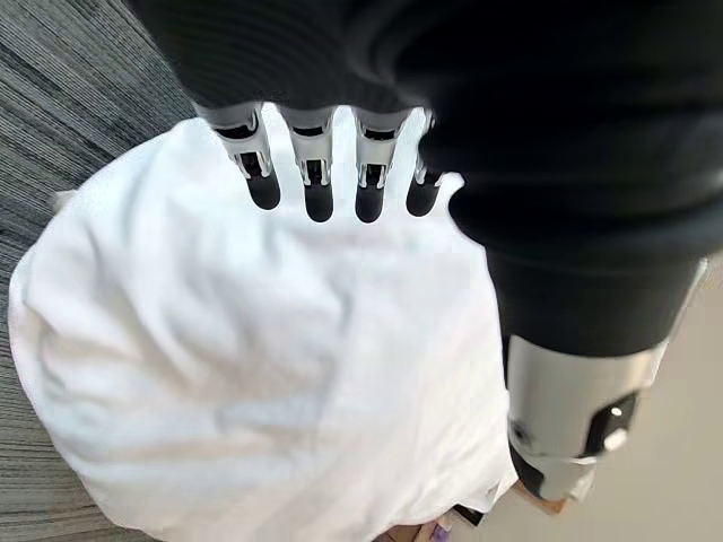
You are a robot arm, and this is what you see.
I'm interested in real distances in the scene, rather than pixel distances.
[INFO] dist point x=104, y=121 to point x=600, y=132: 49.5 cm
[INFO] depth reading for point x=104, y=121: 38.5 cm
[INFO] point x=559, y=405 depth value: 6.3 cm
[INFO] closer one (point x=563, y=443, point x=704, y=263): point x=704, y=263
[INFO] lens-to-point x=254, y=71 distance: 5.9 cm
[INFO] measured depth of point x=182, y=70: 6.3 cm
